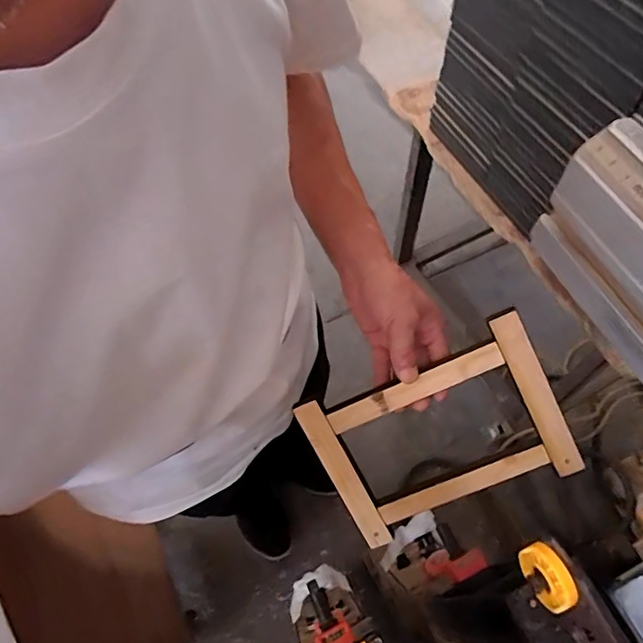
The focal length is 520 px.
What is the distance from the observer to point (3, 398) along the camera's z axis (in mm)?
203

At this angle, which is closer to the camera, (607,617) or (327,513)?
(607,617)

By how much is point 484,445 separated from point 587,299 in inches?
49.62

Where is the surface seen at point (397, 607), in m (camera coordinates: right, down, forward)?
(0.176, 0.664, 1.202)

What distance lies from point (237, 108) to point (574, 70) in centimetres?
61.9

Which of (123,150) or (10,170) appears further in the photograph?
(123,150)

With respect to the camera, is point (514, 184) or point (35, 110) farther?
point (514, 184)

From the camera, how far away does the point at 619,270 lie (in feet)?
0.845

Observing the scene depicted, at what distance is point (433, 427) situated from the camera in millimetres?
1528

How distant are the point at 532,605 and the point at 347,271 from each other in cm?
33.8

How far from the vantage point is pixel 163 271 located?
0.250 meters

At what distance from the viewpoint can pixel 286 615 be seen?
1.257m

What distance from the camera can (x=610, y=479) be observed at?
1.381m

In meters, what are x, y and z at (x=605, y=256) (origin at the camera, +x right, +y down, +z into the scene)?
(0.147, -0.034, 0.264)

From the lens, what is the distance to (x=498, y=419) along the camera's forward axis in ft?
4.639

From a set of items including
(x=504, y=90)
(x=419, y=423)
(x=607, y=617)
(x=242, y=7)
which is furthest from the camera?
(x=419, y=423)

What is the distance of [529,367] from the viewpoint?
48.5 cm

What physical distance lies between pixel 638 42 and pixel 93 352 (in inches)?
27.14

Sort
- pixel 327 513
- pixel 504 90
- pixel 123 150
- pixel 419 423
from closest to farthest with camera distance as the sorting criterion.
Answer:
pixel 123 150, pixel 504 90, pixel 327 513, pixel 419 423

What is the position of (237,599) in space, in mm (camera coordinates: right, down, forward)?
(-201, 670, 1262)

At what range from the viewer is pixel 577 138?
72.2 cm

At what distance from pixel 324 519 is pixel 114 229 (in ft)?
4.195

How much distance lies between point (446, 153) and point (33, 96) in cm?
99.1
